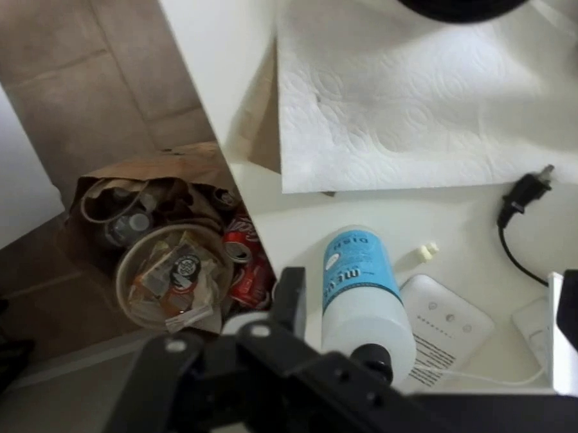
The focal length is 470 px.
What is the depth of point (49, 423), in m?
1.066
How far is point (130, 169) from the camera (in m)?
0.820
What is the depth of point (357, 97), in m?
0.412
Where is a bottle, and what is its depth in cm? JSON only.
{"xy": [365, 323], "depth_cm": 29.9}
